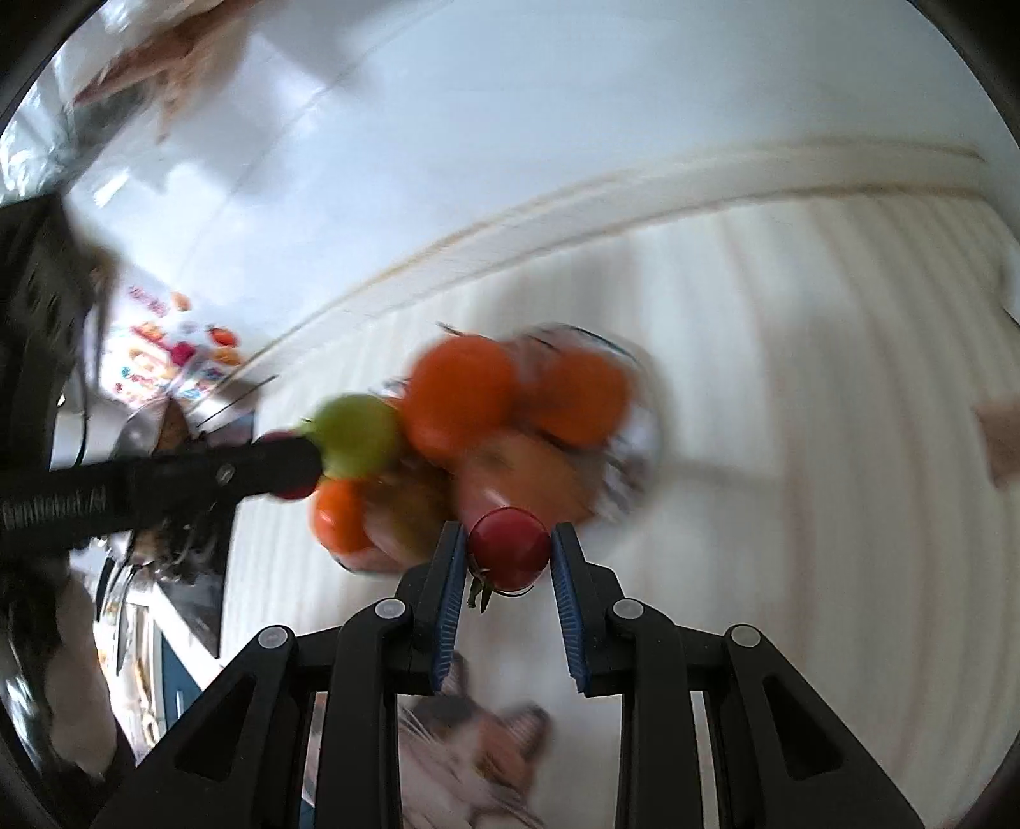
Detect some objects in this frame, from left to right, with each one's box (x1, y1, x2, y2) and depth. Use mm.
- green fruit: [303, 394, 400, 479]; 203 mm
- orange fruit: [310, 478, 373, 554]; 235 mm
- orange fruit: [400, 335, 519, 469]; 197 mm
- orange fruit: [525, 348, 632, 448]; 180 mm

